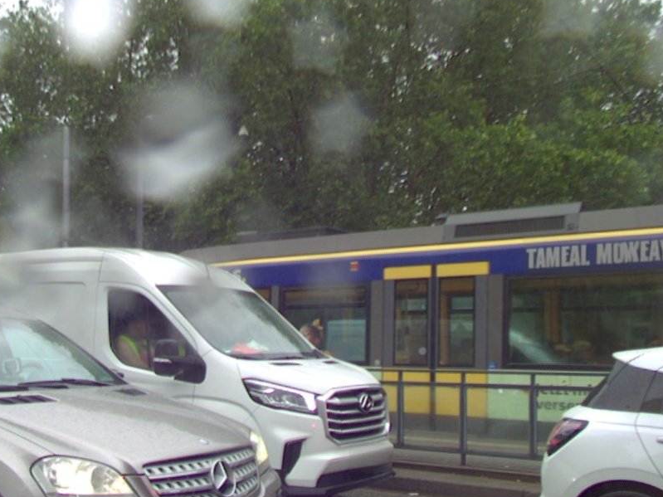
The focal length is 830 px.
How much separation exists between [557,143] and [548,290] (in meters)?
23.5

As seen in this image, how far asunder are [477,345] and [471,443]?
5.46 feet

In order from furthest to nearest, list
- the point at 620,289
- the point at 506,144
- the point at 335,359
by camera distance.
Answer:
the point at 506,144, the point at 620,289, the point at 335,359

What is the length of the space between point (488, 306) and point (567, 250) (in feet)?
3.97

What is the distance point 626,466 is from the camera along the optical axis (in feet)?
17.3

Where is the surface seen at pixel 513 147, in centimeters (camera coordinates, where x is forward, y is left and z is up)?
(3264, -633, 347)

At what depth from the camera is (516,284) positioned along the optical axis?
14.2m

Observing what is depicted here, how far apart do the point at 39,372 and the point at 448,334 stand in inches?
311

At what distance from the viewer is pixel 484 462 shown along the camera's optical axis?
30.1 ft

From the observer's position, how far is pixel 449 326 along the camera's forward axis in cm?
1238

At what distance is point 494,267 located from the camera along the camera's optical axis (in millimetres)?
12126

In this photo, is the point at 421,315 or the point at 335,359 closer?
the point at 335,359

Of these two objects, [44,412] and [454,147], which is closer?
[44,412]

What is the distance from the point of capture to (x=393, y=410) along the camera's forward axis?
24.9 ft

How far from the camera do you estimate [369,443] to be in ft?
23.0

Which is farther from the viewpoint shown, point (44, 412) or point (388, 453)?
point (388, 453)

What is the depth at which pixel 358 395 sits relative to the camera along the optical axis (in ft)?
22.8

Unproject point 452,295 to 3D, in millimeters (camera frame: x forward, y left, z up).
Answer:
(12201, -1637, -670)

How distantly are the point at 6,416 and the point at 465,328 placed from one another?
9160 mm

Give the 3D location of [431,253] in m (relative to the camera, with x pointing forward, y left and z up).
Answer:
(12.59, -1.38, -0.09)

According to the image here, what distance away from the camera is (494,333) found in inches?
470

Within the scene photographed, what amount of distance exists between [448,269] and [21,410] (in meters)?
9.20

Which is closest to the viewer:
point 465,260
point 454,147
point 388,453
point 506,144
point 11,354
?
point 11,354
